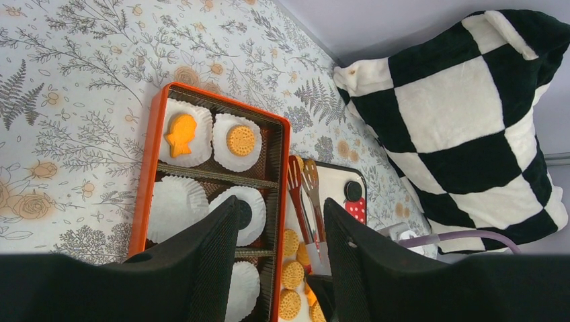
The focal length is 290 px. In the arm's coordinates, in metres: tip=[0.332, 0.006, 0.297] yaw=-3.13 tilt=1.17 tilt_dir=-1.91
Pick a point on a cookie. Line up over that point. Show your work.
Cookie: pixel (240, 134)
Going straight down, the gripper lands at: (152, 206)
Offset right in the picture: about 0.132 m
Offset up in the picture: about 0.117 m
Picture right, in the arm's axes = (cos(yaw), sin(yaw)) = (cos(-3.13), sin(-3.13)) = (-1.000, -0.012)
Picture up, in the arm's axes = (-sin(yaw), cos(yaw)) = (0.012, -1.000)
Move = offset right * picture right + offset up * picture up = 0.132 * (-1.000, -0.012) + 0.117 * (0.012, -1.000) = (-0.131, -0.119) m
New position = tip + move = (0.332, 0.006) + (-0.131, -0.119) = (0.201, -0.113) m
Length of the move = sqrt((-0.131)^2 + (-0.119)^2) = 0.177 m
Lined up to begin with (within 0.02 m)? 0.177 >= 0.02, so no
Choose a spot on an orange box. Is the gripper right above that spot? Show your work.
Orange box: pixel (264, 177)
Going straight down, the gripper lands at: (152, 206)
Offset right in the picture: about 0.185 m
Offset up in the picture: about 0.054 m
Picture right, in the arm's axes = (cos(yaw), sin(yaw)) = (cos(-3.13), sin(-3.13)) = (-1.000, -0.012)
Picture up, in the arm's axes = (-sin(yaw), cos(yaw)) = (0.012, -1.000)
Move = offset right * picture right + offset up * picture up = 0.185 * (-1.000, -0.012) + 0.054 * (0.012, -1.000) = (-0.184, -0.056) m
New position = tip + move = (0.332, 0.006) + (-0.184, -0.056) = (0.148, -0.050) m
Length of the move = sqrt((-0.184)^2 + (-0.056)^2) = 0.192 m
Lined up (within 0.02 m)? 0.192 >= 0.02, so no
